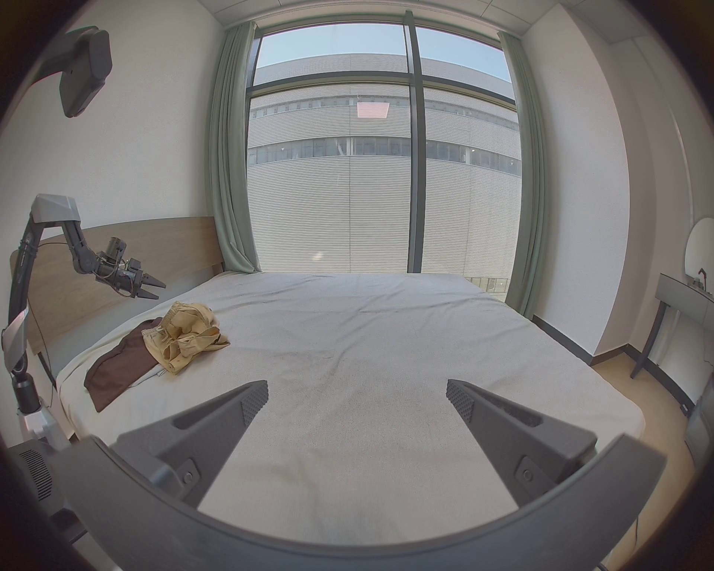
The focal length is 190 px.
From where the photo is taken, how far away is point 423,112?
1.092 metres

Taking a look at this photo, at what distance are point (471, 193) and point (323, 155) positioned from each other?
1.206m

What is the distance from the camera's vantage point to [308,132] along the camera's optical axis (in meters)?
1.263

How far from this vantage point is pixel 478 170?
4.060 feet

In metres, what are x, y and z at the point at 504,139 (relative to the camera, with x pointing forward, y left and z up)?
(1.129, -1.276, 1.252)

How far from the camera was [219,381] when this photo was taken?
404mm

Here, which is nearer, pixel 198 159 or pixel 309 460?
pixel 309 460

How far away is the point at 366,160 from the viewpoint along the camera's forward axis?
1343 millimetres

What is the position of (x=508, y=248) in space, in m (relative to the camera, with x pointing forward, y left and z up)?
(1.391, -1.340, 0.324)

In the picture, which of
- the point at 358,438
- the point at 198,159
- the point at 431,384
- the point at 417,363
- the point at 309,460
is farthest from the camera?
the point at 198,159

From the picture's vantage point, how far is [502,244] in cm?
138.8

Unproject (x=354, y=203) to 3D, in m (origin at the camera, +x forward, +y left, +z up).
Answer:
(1.448, 0.006, 0.647)

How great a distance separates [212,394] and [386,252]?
4.771 ft

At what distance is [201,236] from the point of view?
3.906 feet

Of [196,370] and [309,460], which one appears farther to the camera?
[196,370]

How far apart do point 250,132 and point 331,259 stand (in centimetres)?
133.1

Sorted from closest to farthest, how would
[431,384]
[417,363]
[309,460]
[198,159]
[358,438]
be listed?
[309,460] < [358,438] < [431,384] < [417,363] < [198,159]

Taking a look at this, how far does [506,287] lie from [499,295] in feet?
0.330

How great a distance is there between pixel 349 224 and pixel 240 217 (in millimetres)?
867

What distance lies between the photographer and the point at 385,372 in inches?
18.27

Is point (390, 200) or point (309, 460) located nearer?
point (309, 460)

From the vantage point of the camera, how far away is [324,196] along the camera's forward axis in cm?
142.4

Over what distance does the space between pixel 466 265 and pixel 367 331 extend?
123.5 cm
